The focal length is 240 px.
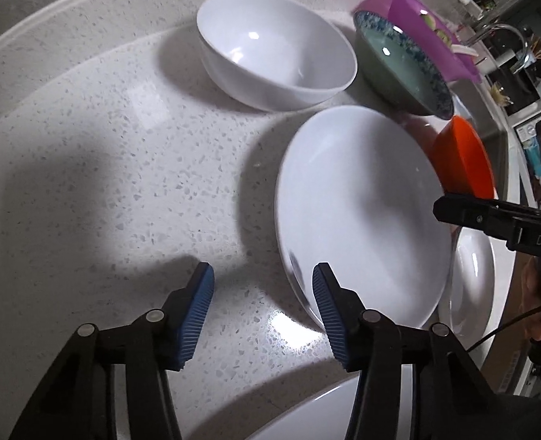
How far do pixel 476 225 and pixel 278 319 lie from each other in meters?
0.177

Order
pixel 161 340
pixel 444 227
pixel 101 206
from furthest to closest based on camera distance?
pixel 444 227 → pixel 101 206 → pixel 161 340

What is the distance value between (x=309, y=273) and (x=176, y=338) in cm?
10.2

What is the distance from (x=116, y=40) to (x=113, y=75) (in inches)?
1.52

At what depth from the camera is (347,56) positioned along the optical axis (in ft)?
0.516

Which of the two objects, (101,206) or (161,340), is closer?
(161,340)

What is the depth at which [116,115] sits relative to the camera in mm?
139

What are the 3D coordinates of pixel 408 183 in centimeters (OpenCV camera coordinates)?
(14.0, -3.7, 21.5)

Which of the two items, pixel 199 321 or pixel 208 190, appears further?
pixel 208 190

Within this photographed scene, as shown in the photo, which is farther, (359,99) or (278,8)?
(359,99)

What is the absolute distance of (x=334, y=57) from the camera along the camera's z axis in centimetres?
16.6

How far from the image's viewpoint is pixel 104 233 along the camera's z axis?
4.99 inches

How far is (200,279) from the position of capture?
0.103m

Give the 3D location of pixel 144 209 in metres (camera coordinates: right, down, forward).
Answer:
(-0.080, -0.006, 0.139)

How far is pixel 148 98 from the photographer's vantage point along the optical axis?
0.486ft

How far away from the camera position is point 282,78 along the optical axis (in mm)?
186

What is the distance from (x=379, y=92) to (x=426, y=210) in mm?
140

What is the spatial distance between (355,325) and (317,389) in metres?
0.126

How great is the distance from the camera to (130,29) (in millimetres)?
133

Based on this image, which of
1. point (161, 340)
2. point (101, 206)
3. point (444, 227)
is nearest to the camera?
point (161, 340)

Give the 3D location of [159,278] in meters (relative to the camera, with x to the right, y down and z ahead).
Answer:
(-0.068, 0.036, 0.134)

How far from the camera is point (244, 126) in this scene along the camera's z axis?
174 mm

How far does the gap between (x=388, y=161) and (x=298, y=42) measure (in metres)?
0.142
